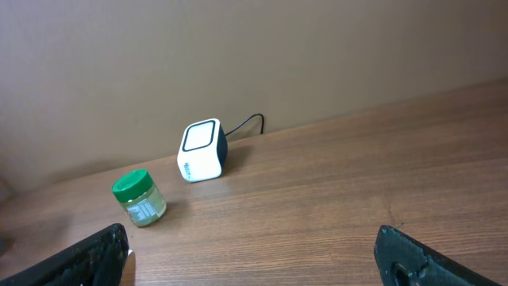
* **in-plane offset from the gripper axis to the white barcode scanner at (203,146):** Left by 10.0 cm; down by 15.4 cm.
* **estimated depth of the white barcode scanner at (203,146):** 52.3 cm.
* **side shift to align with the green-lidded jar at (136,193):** Left by 19.3 cm.
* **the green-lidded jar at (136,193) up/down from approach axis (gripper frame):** Down by 18.4 cm.
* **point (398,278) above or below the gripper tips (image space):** Below.
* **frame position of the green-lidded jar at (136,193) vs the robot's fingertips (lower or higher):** Higher.
